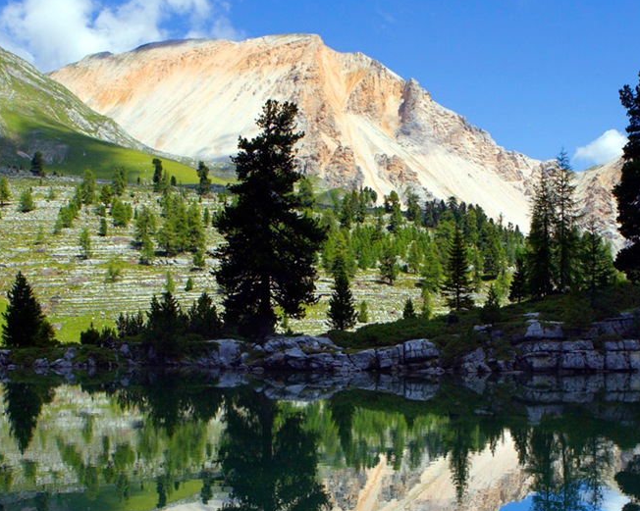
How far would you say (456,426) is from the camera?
27441mm

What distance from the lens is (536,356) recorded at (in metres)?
56.7

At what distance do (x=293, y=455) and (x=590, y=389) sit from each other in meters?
27.1

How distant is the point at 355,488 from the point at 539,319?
44168mm

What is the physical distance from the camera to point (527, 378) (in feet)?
175

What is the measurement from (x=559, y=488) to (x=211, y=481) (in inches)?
317

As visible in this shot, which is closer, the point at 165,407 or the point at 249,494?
the point at 249,494

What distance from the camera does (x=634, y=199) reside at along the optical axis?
57.5 m

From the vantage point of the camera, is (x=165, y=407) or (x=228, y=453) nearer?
(x=228, y=453)

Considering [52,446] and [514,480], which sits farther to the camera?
[52,446]

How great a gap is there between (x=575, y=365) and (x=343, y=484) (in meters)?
42.5

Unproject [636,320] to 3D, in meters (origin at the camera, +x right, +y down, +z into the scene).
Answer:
(23.85, 4.84, 57.37)

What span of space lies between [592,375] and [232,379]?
84.2 ft

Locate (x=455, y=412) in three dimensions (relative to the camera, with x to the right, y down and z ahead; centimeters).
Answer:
(566, 654, 3201)

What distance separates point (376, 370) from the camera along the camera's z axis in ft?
189

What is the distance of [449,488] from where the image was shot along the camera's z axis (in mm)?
17360

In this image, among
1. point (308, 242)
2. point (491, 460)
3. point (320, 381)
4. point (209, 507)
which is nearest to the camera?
point (209, 507)

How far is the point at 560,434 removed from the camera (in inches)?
984

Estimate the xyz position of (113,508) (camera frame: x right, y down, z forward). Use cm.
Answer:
(-407, 503, 1562)

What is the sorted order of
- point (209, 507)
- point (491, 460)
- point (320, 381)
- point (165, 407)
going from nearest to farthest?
point (209, 507), point (491, 460), point (165, 407), point (320, 381)

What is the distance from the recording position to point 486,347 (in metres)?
58.0

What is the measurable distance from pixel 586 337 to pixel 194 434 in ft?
128

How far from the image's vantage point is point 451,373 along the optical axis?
56.8 m
